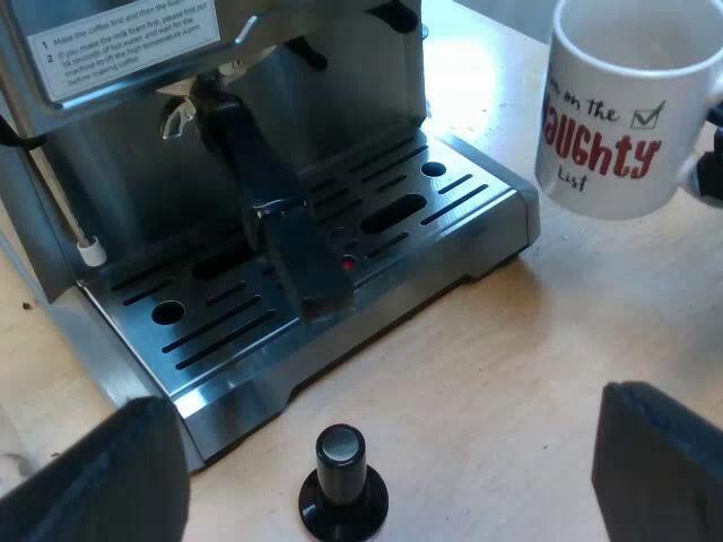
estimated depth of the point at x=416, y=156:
51.6 cm
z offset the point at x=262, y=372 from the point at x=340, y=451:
5.2 cm
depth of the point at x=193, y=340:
39.2 cm
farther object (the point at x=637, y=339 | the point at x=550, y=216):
The point at x=550, y=216
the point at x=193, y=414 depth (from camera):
36.3 cm
